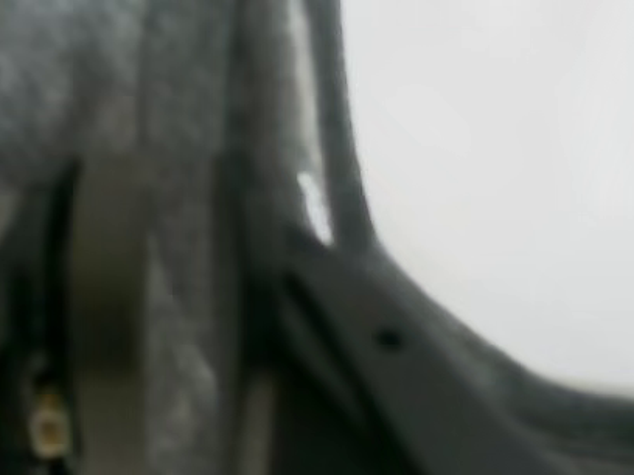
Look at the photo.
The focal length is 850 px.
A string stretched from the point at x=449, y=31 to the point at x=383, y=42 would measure 0.013 m.
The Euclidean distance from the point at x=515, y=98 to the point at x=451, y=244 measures 0.030 m.
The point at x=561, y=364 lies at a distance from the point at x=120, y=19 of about 0.103 m.
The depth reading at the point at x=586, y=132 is 0.169 m.
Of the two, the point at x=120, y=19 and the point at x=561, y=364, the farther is the point at x=561, y=364.
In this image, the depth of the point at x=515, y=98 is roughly 0.167 m.
